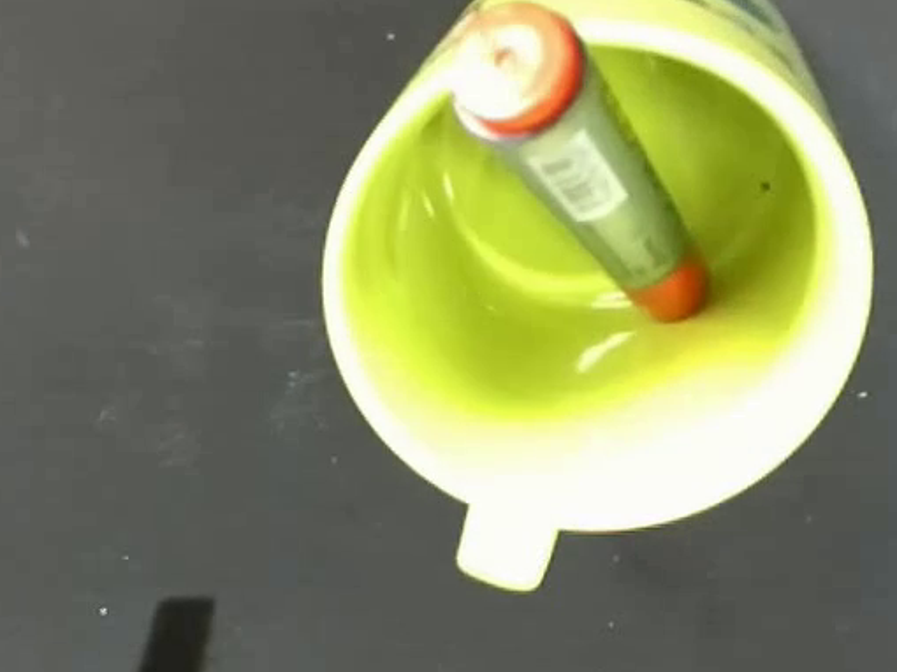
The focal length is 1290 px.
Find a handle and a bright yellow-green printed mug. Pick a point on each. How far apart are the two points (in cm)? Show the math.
Handle: pixel (502, 539), depth ≈ 26.2 cm
Bright yellow-green printed mug: pixel (579, 416), depth ≈ 25.8 cm
Offset across the image ≈ 2.9 cm
Depth offset = 26.2 - 25.8 = 0.4 cm
Total distance = sqrt(offset across the image^2 + depth offset^2) = sqrt(2.9^2 + 0.4^2) = 2.9 cm
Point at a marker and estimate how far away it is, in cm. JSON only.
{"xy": [532, 99], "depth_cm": 17.4}
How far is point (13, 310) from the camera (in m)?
0.350
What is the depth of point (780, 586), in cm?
34.7
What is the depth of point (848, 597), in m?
0.345
